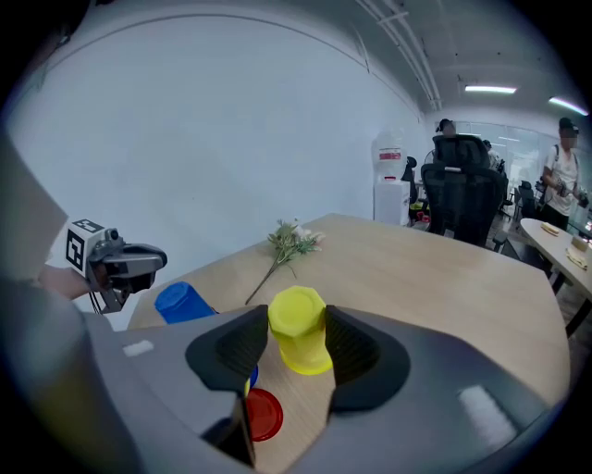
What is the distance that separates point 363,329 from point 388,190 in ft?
4.683

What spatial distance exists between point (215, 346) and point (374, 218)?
1583 mm

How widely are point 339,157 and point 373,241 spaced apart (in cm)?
73.6

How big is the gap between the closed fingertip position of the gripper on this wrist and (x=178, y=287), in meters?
0.135

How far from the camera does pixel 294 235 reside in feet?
1.501

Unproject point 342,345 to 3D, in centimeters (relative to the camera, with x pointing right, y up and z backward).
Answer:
(3.1, -7.1, -7.6)

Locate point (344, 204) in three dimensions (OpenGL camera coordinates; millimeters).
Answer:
(382, 259, -1034)

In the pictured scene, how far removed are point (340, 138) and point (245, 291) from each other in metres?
1.106

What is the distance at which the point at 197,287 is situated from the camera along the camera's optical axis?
1.223 feet

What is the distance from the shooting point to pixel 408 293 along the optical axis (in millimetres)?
233

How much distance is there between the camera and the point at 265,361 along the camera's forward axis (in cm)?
17.5

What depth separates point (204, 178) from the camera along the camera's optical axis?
0.512 m

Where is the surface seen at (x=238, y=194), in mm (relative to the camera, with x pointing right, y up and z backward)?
(-266, 199, -609)

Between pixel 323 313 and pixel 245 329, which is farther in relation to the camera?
pixel 323 313

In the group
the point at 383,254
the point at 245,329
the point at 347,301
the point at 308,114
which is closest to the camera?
the point at 245,329

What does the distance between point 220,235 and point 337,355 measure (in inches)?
25.74

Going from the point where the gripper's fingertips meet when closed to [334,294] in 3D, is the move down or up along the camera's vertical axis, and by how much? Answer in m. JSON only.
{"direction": "down", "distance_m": 0.070}

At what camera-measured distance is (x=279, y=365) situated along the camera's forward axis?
168 mm

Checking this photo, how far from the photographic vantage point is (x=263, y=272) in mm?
399

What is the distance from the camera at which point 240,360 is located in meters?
0.065

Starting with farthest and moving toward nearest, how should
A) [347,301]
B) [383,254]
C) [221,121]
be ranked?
[221,121] → [383,254] → [347,301]

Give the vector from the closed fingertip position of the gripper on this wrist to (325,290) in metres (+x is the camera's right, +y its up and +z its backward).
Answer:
(0.074, -0.065, -0.191)

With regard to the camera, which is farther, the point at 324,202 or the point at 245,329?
the point at 324,202

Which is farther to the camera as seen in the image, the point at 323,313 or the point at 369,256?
the point at 369,256

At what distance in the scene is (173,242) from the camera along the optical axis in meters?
0.493

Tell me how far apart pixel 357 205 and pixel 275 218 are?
77.8 centimetres

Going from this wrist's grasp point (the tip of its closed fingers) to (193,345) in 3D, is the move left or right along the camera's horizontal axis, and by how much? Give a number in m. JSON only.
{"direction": "left", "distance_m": 0.040}
